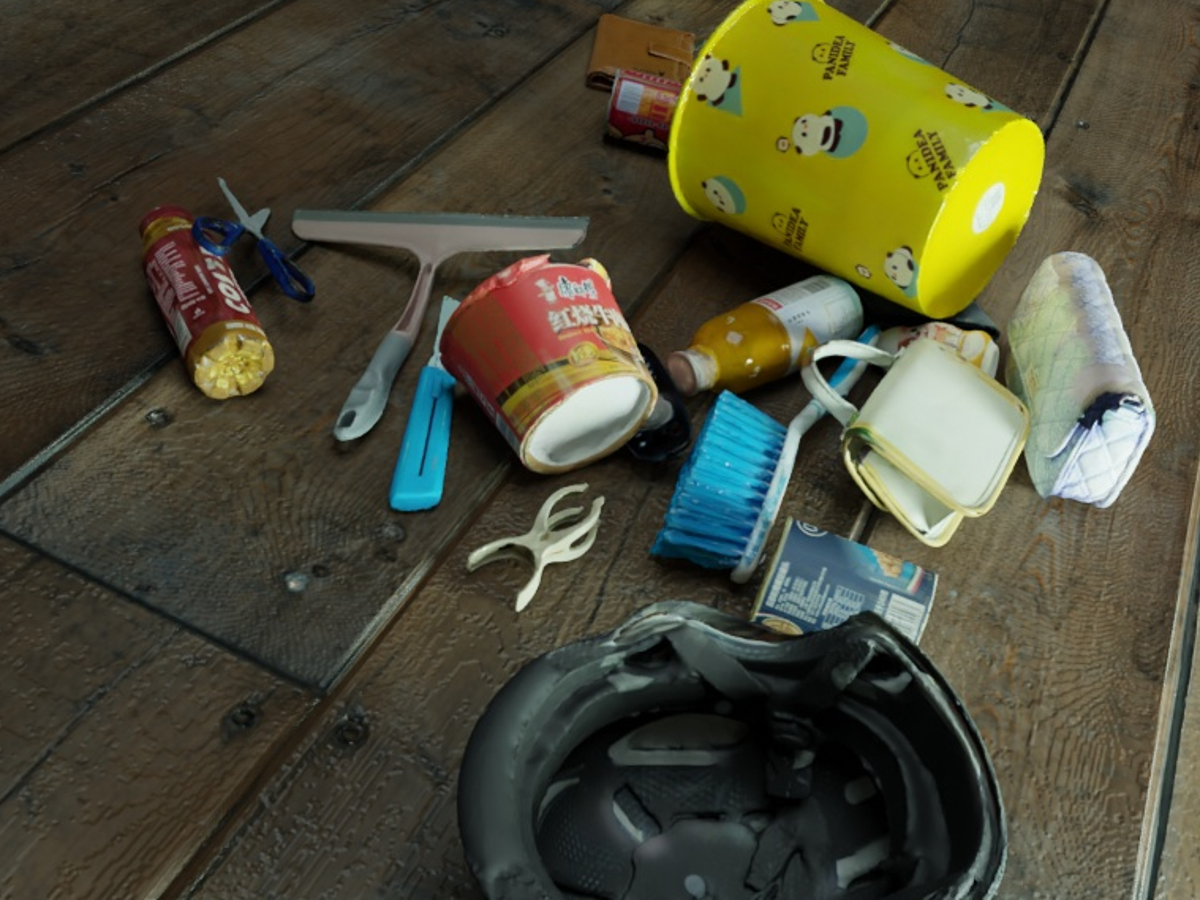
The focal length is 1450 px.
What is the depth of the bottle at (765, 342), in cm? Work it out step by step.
Edges: (672, 377), (860, 298)
True span across the view ≈ 16.6 cm
Span in the image = √((860 − 672)² + (377 − 298)²) = 204 px
Distance from the camera = focal length × true span / span in the image = 1450 × 16.6 / 204 = 118.0 cm
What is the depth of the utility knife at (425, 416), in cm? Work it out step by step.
Edges: (458, 300), (411, 511)
True span across the view ≈ 15.9 cm
Span in the image = √((458 − 411)² + (511 − 300)²) = 216 px
Distance from the camera = focal length × true span / span in the image = 1450 × 15.9 / 216 = 106.7 cm
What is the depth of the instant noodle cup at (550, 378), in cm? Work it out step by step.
Edges: (506, 267), (593, 462)
True span across the view ≈ 15.4 cm
Span in the image = √((593 − 506)² + (462 − 267)²) = 214 px
Distance from the camera = focal length × true span / span in the image = 1450 × 15.4 / 214 = 104.3 cm
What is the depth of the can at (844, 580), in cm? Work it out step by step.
Edges: (769, 567), (925, 628)
True span across the view ≈ 11.3 cm
Span in the image = √((925 − 769)² + (628 − 567)²) = 168 px
Distance from the camera = focal length × true span / span in the image = 1450 × 11.3 / 168 = 97.5 cm
